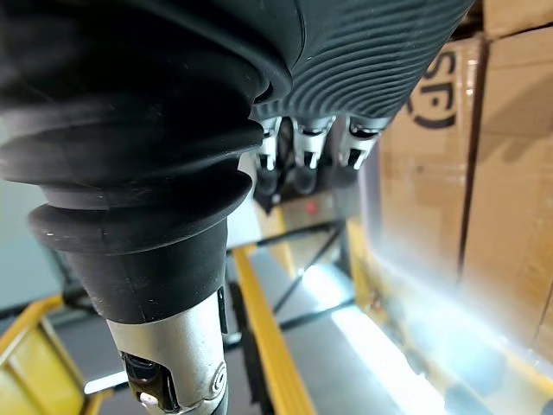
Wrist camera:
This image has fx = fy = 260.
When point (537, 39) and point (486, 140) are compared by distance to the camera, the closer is point (537, 39).
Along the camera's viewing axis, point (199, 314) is 7 centimetres out.
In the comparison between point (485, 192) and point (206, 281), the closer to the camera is point (206, 281).
